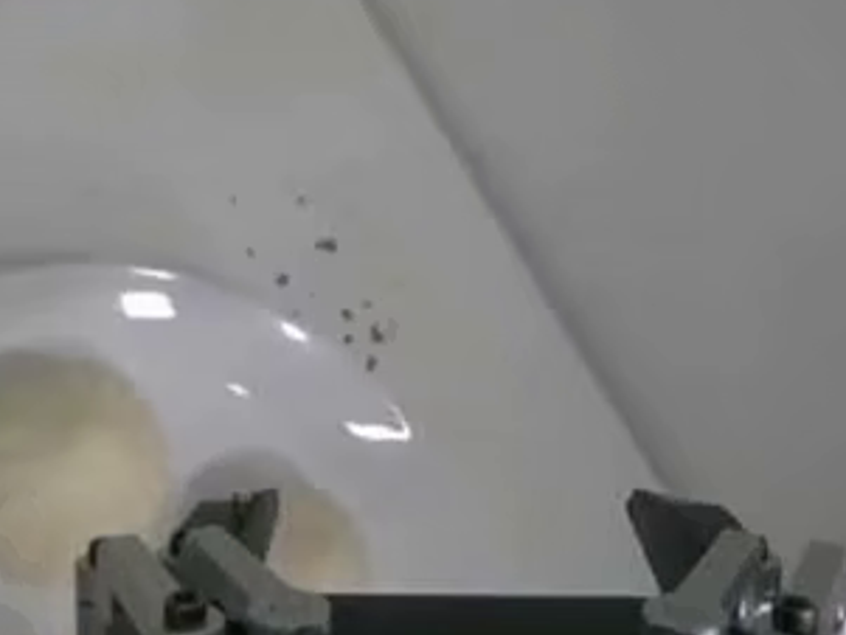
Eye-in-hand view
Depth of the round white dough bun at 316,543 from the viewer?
41.3 centimeters
